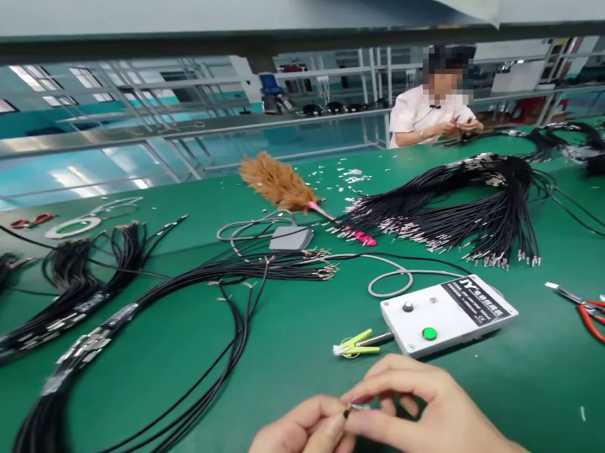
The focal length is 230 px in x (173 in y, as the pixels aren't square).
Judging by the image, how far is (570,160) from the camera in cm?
59.4

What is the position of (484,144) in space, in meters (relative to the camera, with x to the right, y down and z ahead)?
(0.857, -0.537, 0.944)

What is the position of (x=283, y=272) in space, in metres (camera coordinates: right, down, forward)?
(-0.032, 0.116, 0.467)

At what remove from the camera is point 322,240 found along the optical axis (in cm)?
53.0

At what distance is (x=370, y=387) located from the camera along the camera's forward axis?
0.17m

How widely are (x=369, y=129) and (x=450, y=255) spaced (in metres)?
3.38

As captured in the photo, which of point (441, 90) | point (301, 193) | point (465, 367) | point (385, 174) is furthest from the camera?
point (441, 90)

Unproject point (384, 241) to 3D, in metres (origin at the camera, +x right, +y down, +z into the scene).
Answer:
(0.174, 0.043, 0.472)

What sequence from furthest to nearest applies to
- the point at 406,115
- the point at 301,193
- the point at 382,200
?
the point at 406,115
the point at 301,193
the point at 382,200

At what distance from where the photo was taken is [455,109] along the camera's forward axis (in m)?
1.06

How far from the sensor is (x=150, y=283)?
0.56m

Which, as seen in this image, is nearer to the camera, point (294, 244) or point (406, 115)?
point (294, 244)

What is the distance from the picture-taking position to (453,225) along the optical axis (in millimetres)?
448

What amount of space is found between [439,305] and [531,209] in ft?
1.26

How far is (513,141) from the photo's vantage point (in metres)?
0.89

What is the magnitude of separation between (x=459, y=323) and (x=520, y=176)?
0.53 metres

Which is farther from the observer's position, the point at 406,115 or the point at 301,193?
the point at 406,115

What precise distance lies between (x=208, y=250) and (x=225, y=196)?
34.1 cm

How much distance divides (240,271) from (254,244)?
93mm

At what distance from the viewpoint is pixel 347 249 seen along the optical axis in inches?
19.20

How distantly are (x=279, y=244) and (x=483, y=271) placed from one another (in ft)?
1.39

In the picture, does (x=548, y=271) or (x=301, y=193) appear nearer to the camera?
(x=548, y=271)

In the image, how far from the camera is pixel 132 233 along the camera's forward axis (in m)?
0.79
